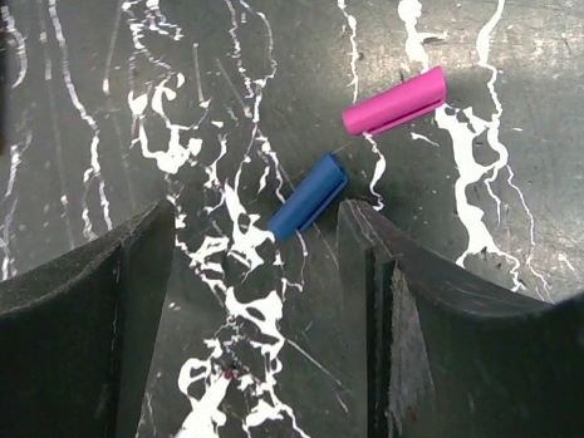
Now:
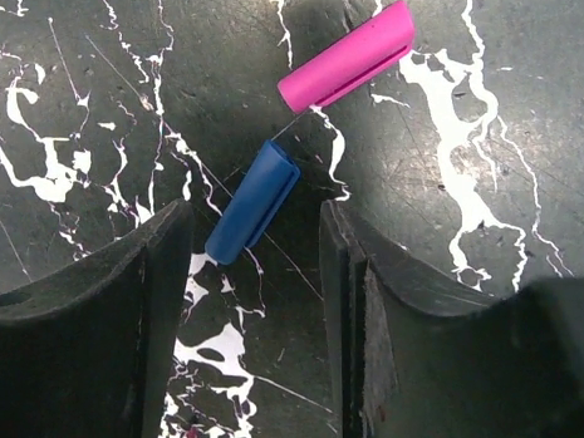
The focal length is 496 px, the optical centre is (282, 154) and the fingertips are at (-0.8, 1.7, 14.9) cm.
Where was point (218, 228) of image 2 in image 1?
[278, 213]
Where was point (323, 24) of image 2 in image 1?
[383, 76]
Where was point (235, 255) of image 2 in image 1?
[288, 236]
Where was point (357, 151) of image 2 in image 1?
[393, 173]
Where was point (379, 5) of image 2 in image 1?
[426, 68]
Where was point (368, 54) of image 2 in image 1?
[410, 101]
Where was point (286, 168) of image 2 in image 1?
[338, 176]
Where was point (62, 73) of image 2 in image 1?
[195, 82]
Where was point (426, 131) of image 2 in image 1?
[448, 166]
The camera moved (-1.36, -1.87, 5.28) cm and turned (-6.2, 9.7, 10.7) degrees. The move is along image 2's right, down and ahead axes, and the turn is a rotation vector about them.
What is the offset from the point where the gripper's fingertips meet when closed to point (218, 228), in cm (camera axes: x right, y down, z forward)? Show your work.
Same point in image 1: (278, 213)
Lens distortion: small
With the camera's turn undone = (278, 213) rotated by (6.2, -9.7, -10.7) degrees = (200, 167)
Parallax in y = 167 - 228 = -61 px
Pixels from centre = 167 - 154 = 13 px
Depth = (focal length * move down - pixels from centre * move ahead) / parallax = (496 * (-1.87) - 13 * 5.28) / (-61) = (-927.52 - 68.64) / (-61) = -996.16 / (-61) = 16.3 cm
Right of the camera = (x - centre x) * depth / focal length = (218 - 282) * 16.3 / 496 = -2.1 cm
Down from the camera = (y - centre y) * depth / focal length = (228 - 154) * 16.3 / 496 = 2.4 cm
From the fingertips = (right, down, depth) - fingertips = (-2.1, 2.4, 16.3) - (-0.8, 1.7, 14.9) = (-1.3, 0.7, 1.4) cm
If I closed now, would that point be between the fingertips? maybe
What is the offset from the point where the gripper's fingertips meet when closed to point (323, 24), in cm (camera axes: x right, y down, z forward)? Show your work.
Same point in image 1: (383, 76)
Lens distortion: small
With the camera's turn undone = (383, 76) rotated by (6.2, -9.7, -10.7) degrees = (278, 12)
Parallax in x = 278 - 323 = -45 px
Pixels from centre = 278 - 282 = -4 px
Depth = (focal length * move right - pixels from centre * move ahead) / parallax = (496 * (-1.36) - (-4) * 5.28) / (-45) = (-674.56 - (-21.12)) / (-45) = -653.44 / (-45) = 14.5 cm
Right of the camera = (x - centre x) * depth / focal length = (323 - 282) * 14.5 / 496 = 1.2 cm
Down from the camera = (y - centre y) * depth / focal length = (24 - 154) * 14.5 / 496 = -3.8 cm
From the fingertips = (right, down, depth) - fingertips = (1.2, -3.8, 14.5) - (-0.8, 1.7, 14.9) = (2.0, -5.5, -0.4) cm
If I closed now, would that point be between the fingertips? no
